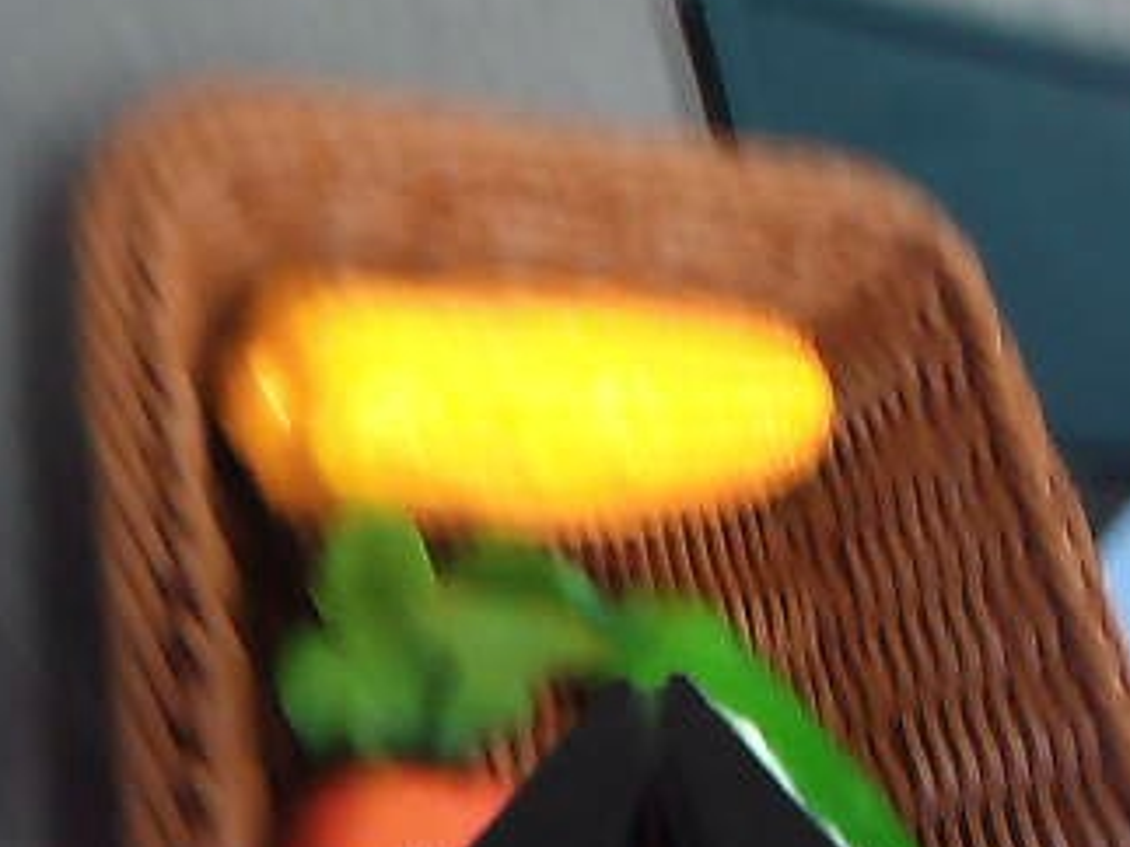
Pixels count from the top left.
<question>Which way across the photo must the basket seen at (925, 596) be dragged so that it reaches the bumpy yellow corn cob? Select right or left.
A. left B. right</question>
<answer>A</answer>
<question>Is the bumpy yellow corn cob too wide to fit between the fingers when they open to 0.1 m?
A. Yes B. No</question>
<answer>B</answer>
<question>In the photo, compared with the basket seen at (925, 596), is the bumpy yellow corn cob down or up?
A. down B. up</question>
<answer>B</answer>
